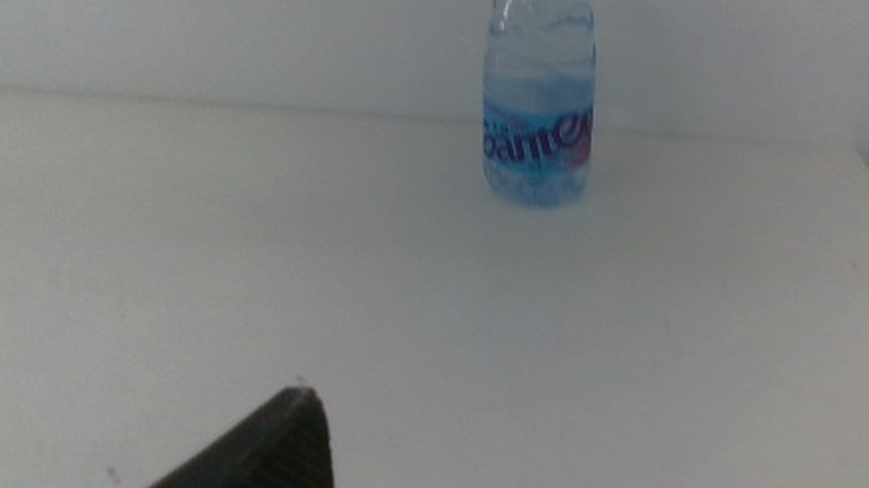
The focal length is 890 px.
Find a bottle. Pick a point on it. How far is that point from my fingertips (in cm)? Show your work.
Where the fingertips would meet: at (599, 462), depth ≈ 11.9 cm
Bottle: at (542, 54), depth ≈ 49.6 cm
Forward = object depth - fingertip depth = 49.6 - 11.9 = 37.7 cm
Right of the fingertips ≈ -0.8 cm
Down from the fingertips ≈ -12.4 cm
Total distance = √(forward² + right² + down²) = √(37.7² + (-0.8)² + (-12.4)²) = 39.7 cm
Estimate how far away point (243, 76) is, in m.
0.631
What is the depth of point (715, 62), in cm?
62.3
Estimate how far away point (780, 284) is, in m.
0.484
